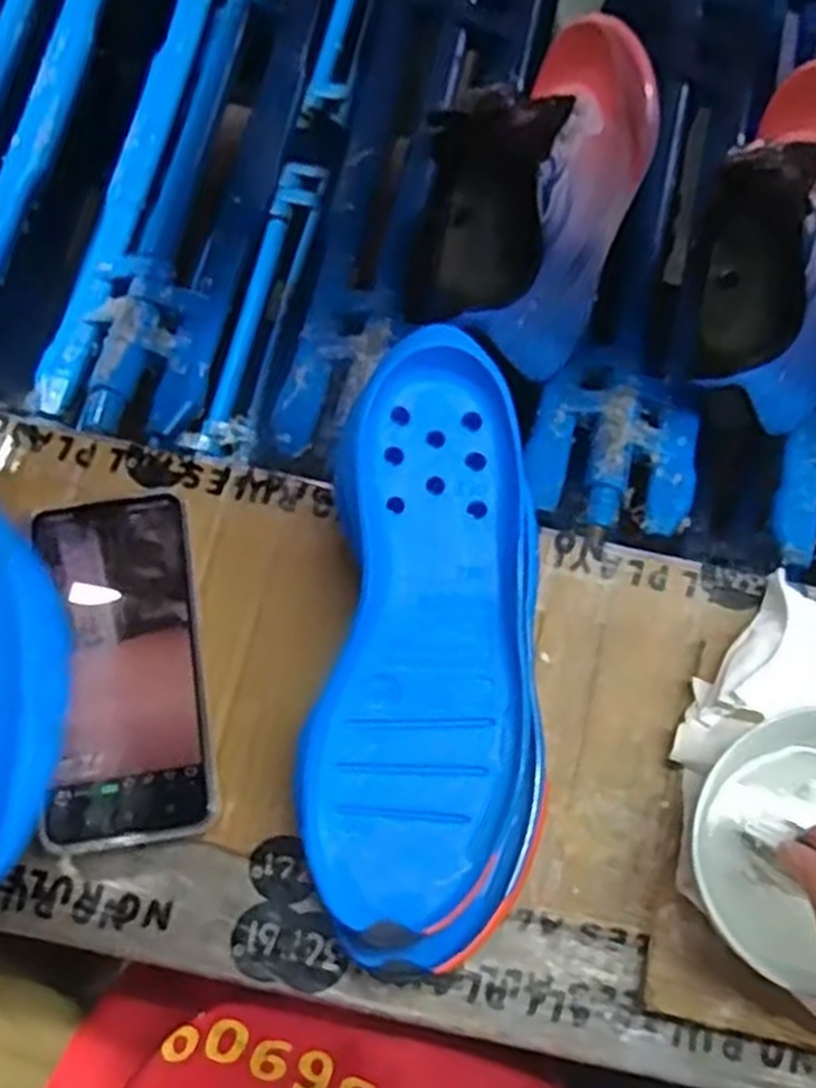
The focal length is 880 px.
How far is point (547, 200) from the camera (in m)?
0.449
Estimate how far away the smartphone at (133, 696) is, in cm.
40.4
